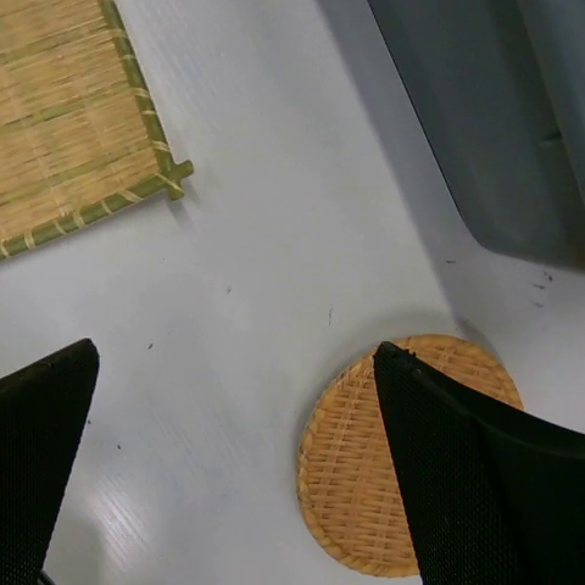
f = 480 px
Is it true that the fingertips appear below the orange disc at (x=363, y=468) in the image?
No.
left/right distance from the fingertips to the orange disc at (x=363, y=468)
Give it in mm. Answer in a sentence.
With respect to the gripper tips, the lateral displacement of the orange disc at (x=363, y=468) is 82 millimeters right.
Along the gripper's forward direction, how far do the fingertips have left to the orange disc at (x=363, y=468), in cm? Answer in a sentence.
Ignoring sideways offset, the orange disc at (x=363, y=468) is ahead of the fingertips along the tool axis by 3.7 centimeters.
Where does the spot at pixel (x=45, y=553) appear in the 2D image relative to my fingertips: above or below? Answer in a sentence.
The spot at pixel (x=45, y=553) appears below the fingertips in the 2D image.
